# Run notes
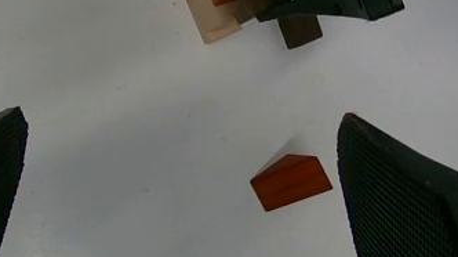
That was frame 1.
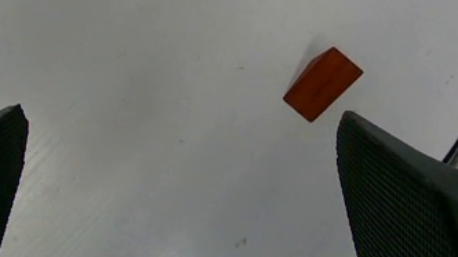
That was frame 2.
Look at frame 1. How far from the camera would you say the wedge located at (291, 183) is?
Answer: About 16.5 in
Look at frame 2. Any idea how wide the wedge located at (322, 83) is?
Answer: About 1.3 in
